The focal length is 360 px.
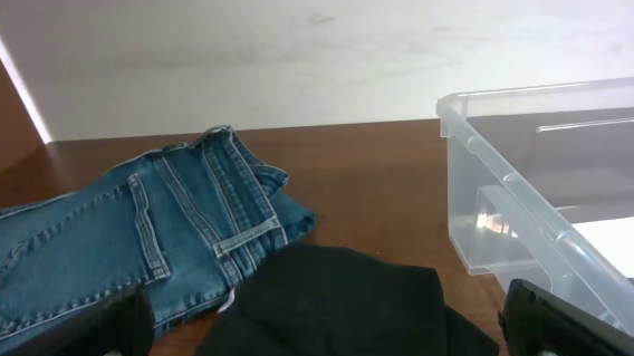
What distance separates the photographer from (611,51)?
537 millimetres

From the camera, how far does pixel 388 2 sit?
52.2 centimetres

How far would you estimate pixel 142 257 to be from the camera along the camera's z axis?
314 mm

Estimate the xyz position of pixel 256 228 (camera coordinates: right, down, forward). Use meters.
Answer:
(-0.055, 0.046, 0.333)

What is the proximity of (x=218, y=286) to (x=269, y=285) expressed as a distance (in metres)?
0.049

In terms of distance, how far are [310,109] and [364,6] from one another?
0.184 metres

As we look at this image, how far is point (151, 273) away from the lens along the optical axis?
305 millimetres

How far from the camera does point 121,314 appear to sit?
0.083 meters

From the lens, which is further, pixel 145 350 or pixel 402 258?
pixel 402 258

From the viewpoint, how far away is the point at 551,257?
18.9 centimetres

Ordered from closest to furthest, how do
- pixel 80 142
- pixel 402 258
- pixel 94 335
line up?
1. pixel 94 335
2. pixel 402 258
3. pixel 80 142

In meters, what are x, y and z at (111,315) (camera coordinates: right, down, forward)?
(-0.044, 0.030, 0.080)

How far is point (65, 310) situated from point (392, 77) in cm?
50.8

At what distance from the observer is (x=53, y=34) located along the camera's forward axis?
0.580 m

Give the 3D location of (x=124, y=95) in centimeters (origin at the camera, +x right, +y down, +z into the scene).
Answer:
(-32.7, -14.1, 62.5)

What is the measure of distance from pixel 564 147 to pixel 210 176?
360 mm

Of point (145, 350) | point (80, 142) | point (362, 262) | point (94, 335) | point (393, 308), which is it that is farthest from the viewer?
point (80, 142)

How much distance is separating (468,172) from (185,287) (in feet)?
0.807

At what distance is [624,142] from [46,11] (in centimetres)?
78.0

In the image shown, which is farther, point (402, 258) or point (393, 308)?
point (402, 258)

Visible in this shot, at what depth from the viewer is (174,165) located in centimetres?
41.2

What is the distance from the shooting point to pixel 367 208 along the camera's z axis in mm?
412

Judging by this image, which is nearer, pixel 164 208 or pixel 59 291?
pixel 59 291
